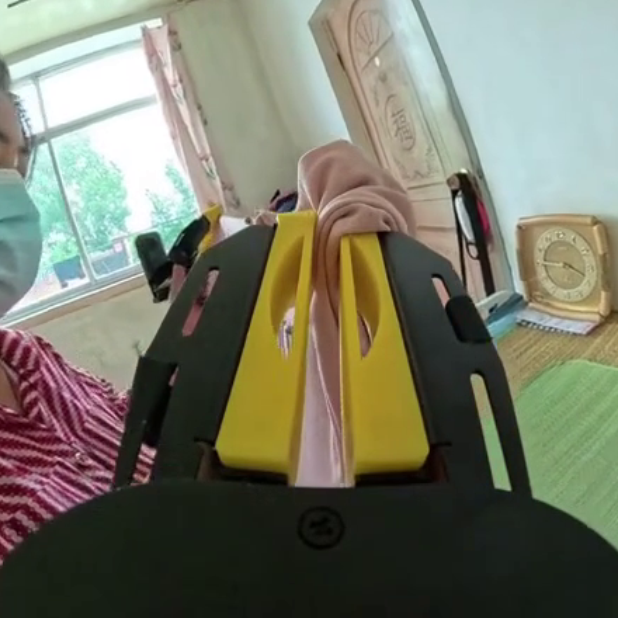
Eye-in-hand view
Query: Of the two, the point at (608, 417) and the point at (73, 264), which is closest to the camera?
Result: point at (608, 417)
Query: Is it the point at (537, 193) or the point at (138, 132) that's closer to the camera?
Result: point at (537, 193)
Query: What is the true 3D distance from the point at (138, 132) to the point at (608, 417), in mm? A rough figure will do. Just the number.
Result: 3281
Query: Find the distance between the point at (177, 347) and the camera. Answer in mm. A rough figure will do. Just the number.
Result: 80
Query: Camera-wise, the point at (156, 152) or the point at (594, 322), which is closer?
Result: point at (594, 322)
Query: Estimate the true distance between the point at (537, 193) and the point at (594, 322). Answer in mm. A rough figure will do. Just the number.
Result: 453
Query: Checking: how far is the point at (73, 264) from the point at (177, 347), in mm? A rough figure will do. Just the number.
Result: 3288
